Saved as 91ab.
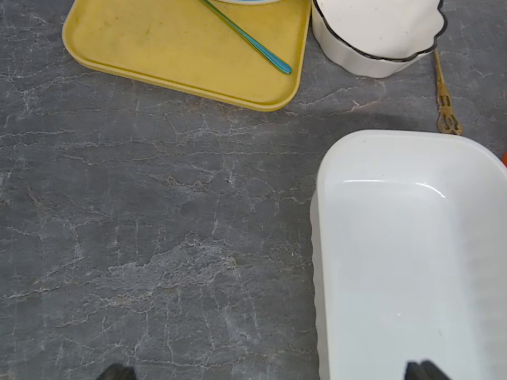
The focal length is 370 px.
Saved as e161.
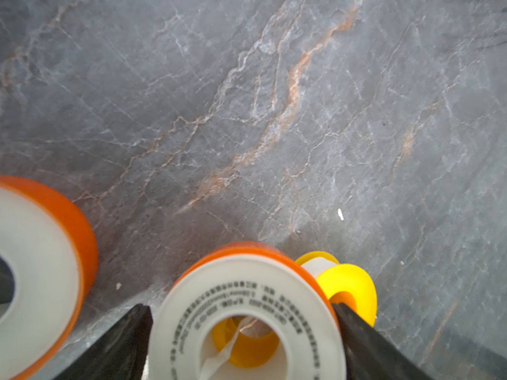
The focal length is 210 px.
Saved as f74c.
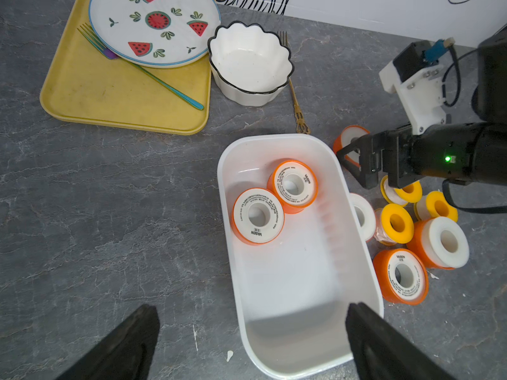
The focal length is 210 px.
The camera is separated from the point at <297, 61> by 0.427m.
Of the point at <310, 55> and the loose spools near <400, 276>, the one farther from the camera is the point at <310, 55>.
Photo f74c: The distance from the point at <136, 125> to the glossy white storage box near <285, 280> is 0.289m.
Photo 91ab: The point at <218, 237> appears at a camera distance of 0.306m.
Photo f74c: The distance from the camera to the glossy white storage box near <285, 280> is 0.286m.
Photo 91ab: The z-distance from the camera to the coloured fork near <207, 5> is 0.372m.
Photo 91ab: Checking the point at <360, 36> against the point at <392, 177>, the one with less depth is the point at <392, 177>.
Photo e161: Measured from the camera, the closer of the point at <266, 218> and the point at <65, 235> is the point at <65, 235>.
